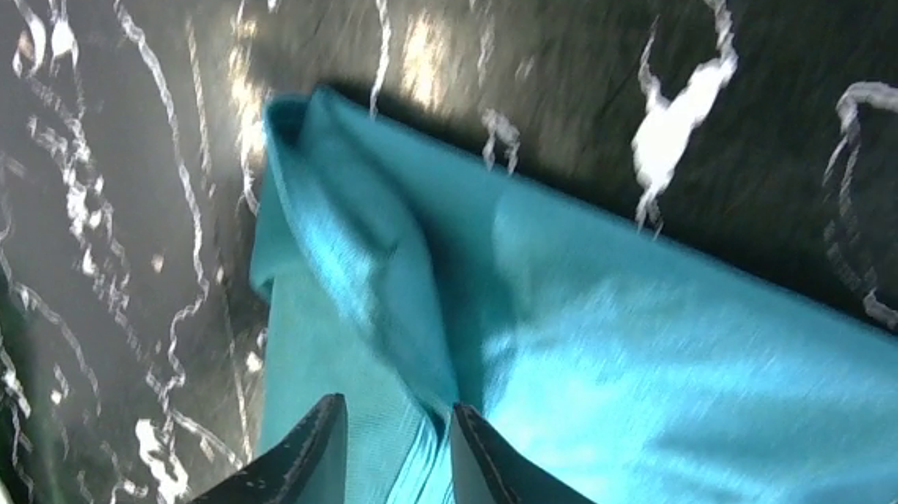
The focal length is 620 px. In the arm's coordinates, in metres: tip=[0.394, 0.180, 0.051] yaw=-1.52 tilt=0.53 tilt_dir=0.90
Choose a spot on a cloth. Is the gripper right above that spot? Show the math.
Cloth: at (689, 392)
Going straight down, the gripper lands at: (411, 390)
Error right in the picture ≈ 0.064 m
Error up in the picture ≈ 0.004 m
Picture right, in the arm's axes = (cos(yaw), sin(yaw)) = (cos(-1.52), sin(-1.52)) = (0.051, -0.999)
Picture up, in the arm's axes = (-sin(yaw), cos(yaw)) = (0.999, 0.051)
Move = error right * picture right + error up * picture up = 0.064 * (0.051, -0.999) + 0.004 * (0.999, 0.051) = (0.007, -0.064) m
Target = tip + move = (0.394, 0.180) + (0.007, -0.064) = (0.401, 0.116) m
Length of the move = sqrt(0.007^2 + (-0.064)^2) = 0.064 m
Lined up (within 0.02 m)? 0.064 >= 0.02, so no
